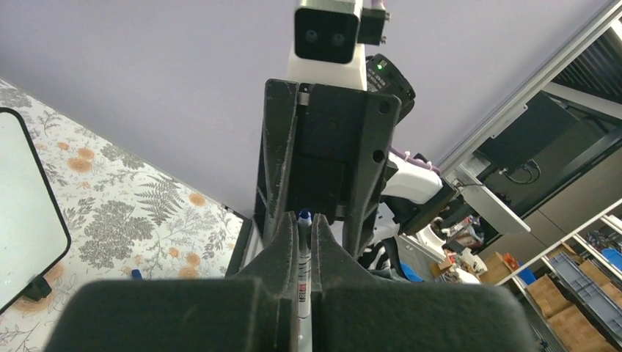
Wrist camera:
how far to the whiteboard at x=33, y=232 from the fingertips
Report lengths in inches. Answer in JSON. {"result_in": 16.6}
